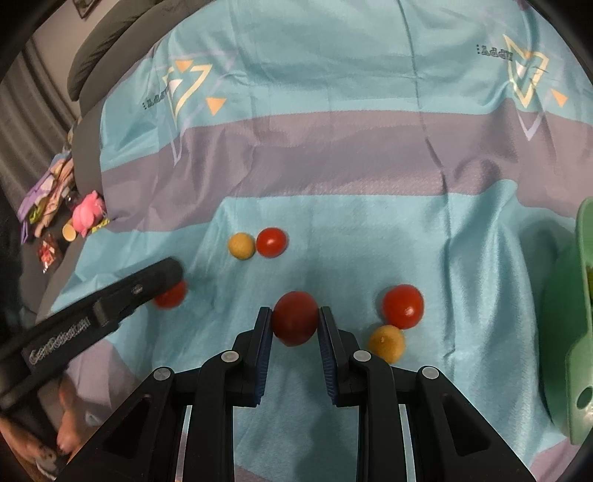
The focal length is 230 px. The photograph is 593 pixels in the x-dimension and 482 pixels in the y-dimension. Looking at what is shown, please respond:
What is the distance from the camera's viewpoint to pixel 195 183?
31.6 centimetres

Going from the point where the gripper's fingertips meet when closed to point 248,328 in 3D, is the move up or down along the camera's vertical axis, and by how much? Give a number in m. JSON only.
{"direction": "down", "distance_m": 0.026}

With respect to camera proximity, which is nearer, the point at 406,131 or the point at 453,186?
the point at 453,186

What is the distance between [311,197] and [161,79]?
39.1 centimetres

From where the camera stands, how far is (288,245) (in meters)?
0.222

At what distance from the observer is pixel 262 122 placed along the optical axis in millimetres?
295

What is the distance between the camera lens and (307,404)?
0.442ft

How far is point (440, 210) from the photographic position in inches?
6.58

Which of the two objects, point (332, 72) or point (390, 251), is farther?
point (332, 72)

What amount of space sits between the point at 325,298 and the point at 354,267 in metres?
0.036

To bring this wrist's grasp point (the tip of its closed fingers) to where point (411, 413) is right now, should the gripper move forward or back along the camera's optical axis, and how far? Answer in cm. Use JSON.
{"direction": "back", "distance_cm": 7.0}

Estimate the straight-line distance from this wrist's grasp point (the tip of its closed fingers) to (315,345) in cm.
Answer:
4.6

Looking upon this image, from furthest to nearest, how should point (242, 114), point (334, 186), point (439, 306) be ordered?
1. point (242, 114)
2. point (334, 186)
3. point (439, 306)

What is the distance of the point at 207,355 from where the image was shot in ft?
0.583

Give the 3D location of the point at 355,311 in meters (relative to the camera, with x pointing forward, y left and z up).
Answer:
(0.167, -0.046, -0.043)

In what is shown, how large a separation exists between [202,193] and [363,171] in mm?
239

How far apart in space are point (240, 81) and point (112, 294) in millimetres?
340

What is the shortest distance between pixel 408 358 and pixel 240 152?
324 millimetres

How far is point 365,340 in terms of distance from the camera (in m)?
0.152

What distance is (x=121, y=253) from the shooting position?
0.324m

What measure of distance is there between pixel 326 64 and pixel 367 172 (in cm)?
17.8

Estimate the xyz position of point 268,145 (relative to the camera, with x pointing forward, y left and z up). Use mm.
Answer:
(301, 39, 157)

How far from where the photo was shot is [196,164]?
12.06 inches

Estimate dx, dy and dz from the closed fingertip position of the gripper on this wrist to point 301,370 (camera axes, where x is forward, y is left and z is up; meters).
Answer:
(0.023, -0.003, -0.048)

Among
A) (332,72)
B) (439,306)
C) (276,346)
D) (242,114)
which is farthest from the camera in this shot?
(242,114)

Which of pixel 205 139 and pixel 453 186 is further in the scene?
pixel 205 139

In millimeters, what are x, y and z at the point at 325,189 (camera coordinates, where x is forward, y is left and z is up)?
(209, -28, 62)
